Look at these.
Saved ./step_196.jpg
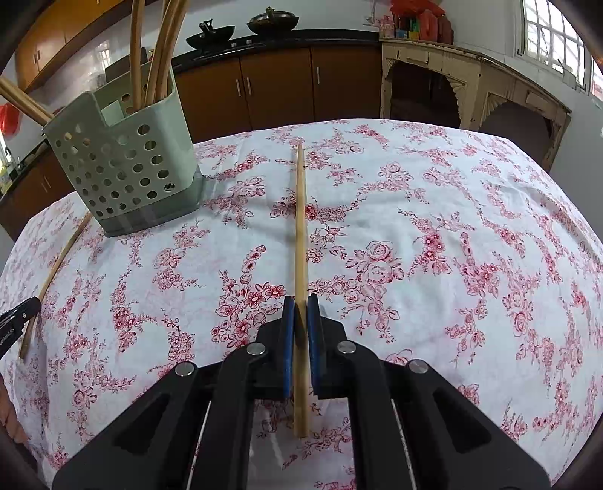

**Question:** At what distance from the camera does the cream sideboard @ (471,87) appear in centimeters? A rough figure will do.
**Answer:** 44

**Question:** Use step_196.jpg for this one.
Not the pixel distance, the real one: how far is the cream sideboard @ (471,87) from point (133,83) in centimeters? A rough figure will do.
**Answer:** 81

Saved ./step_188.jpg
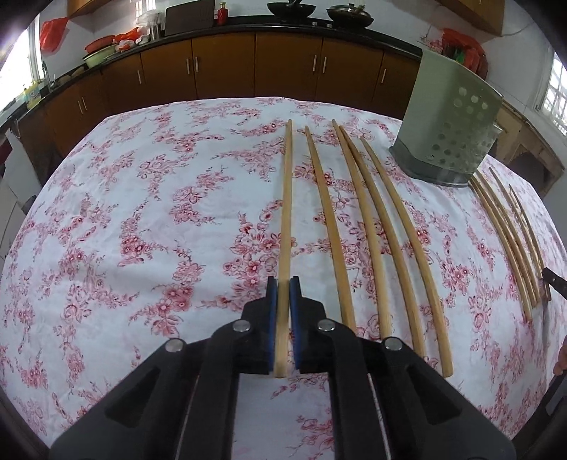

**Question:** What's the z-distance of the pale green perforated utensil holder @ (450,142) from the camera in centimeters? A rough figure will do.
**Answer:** 17

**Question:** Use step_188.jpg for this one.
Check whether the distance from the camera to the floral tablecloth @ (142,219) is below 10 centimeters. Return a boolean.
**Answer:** False

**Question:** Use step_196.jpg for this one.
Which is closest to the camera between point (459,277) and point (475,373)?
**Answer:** point (475,373)

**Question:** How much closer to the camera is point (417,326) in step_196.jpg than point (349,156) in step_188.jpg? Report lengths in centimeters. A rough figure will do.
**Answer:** 10

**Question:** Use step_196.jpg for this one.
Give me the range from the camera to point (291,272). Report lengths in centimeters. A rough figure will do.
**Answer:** 15

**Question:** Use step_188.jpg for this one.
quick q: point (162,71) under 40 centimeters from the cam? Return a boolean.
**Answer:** False

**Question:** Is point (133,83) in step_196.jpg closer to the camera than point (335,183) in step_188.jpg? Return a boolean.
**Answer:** True

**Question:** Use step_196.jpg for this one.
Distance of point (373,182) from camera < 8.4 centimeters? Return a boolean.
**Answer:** False

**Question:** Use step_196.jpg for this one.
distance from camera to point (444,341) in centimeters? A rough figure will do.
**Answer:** 11

